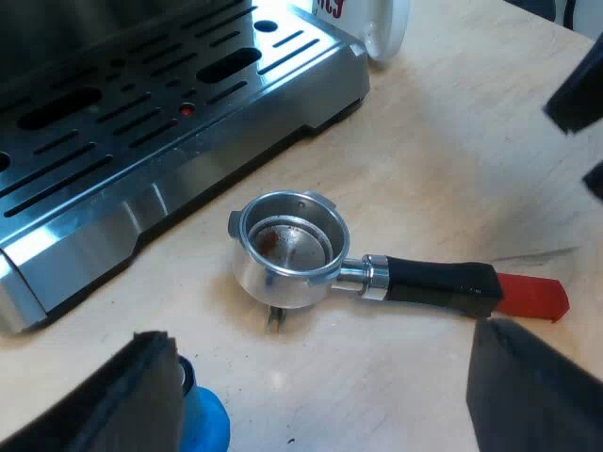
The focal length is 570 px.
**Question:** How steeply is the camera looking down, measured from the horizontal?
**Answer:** about 48 degrees

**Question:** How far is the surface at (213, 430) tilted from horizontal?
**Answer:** about 43 degrees

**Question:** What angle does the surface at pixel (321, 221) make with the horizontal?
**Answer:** about 71 degrees

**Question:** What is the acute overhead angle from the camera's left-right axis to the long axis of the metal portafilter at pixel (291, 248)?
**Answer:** about 4 degrees

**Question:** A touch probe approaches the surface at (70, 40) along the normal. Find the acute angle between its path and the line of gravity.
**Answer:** about 89 degrees

